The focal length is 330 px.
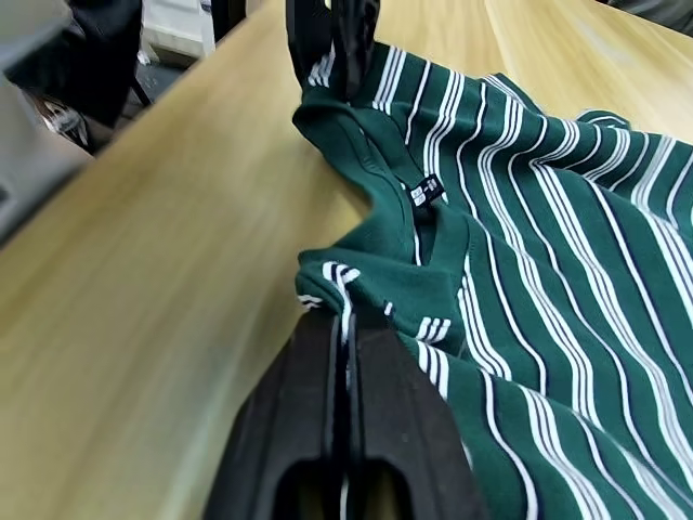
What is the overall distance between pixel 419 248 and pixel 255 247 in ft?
0.24

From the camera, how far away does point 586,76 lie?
36.2cm

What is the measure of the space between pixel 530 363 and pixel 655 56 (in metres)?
0.67

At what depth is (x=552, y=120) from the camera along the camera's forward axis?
0.20 metres

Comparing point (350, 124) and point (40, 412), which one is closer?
point (40, 412)

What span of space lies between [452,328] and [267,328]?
67 mm

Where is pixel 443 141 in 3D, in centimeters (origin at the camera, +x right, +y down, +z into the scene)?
(5.9, -8.4, 19.9)

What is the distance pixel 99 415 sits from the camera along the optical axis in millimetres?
96

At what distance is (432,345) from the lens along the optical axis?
0.11m

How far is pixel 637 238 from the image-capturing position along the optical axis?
0.575ft

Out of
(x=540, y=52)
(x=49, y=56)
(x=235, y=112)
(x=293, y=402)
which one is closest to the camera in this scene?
(x=293, y=402)

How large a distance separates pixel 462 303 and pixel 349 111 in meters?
0.12

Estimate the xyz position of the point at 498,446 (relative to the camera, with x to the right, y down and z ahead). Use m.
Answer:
(0.042, 0.046, 0.091)

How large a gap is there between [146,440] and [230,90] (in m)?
0.20

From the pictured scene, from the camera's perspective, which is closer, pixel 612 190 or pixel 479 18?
pixel 612 190

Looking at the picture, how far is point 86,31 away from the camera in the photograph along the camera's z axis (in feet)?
0.45

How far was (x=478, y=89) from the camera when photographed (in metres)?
0.21

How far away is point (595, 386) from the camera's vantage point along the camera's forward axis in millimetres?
120

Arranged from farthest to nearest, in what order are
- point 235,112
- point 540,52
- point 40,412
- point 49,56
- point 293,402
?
point 540,52 → point 235,112 → point 49,56 → point 40,412 → point 293,402

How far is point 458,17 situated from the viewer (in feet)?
1.31

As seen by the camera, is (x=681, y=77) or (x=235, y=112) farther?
(x=681, y=77)

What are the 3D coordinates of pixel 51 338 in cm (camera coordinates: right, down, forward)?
(-9.4, 1.8, 10.4)

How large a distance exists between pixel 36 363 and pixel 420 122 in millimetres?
208
